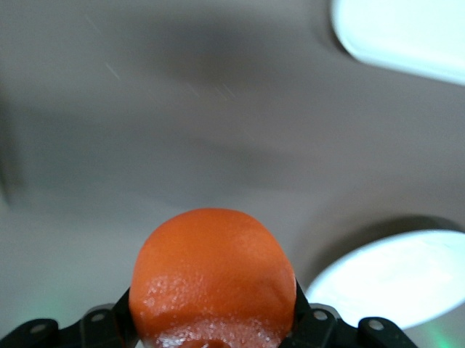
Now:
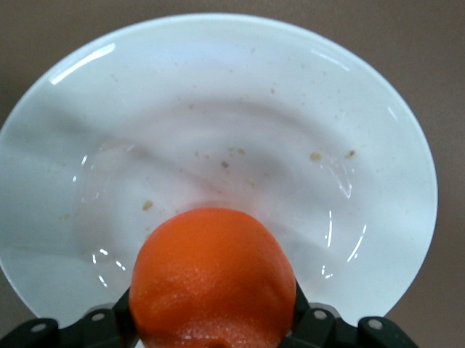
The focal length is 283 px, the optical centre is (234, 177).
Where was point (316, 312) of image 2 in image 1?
on the gripper
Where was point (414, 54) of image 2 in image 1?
out of view
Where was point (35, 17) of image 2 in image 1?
[310, 236]
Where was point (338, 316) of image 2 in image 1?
on the gripper
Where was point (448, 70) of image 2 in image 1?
out of view
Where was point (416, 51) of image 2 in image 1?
out of view
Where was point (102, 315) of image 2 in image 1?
on the gripper
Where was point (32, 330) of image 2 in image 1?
on the gripper
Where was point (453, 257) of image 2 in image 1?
out of view
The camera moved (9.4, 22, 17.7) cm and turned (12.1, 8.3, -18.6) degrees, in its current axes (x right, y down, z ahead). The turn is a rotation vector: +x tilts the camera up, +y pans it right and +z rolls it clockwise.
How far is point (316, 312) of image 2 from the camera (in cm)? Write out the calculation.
Match in image 1: it moves with the camera, so can't triangulate
Estimated depth ≈ 11.1 cm
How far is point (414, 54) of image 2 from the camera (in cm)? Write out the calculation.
Match in image 1: out of view, so can't triangulate
Estimated depth ≈ 13.8 cm
